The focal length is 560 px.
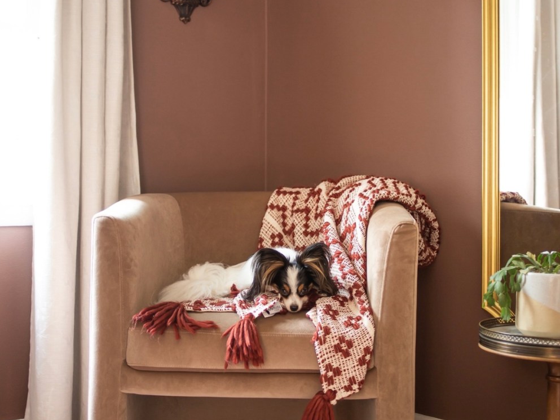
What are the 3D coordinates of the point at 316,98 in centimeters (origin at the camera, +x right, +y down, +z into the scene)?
(19, -59, 297)

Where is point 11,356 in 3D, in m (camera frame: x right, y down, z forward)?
(-1.21, 0.66, 2.52)

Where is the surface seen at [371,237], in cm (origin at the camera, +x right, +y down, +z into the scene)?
(32, 10, 199)

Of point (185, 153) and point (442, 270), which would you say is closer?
point (442, 270)

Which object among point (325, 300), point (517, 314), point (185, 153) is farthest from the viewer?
point (185, 153)

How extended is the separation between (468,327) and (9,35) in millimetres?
2399

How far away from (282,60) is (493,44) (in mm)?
1279

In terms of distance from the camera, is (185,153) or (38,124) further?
(185,153)

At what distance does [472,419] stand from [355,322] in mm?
882

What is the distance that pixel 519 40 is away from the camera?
2080 millimetres

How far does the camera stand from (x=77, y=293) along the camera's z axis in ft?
8.57

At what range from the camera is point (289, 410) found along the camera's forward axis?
222 centimetres

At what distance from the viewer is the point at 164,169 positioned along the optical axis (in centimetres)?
294

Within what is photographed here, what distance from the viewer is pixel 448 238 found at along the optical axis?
2382 millimetres

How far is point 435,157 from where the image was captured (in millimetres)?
2452

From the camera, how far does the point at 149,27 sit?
9.45ft

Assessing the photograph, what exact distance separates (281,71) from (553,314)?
2.01 metres

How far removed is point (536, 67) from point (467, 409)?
4.63 ft

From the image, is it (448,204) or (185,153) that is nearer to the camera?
(448,204)

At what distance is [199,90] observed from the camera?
9.97 ft

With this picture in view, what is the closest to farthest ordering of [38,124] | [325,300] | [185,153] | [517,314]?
[517,314] < [325,300] < [38,124] < [185,153]

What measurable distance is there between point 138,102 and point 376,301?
1692 mm

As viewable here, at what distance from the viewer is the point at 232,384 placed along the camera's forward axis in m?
1.86
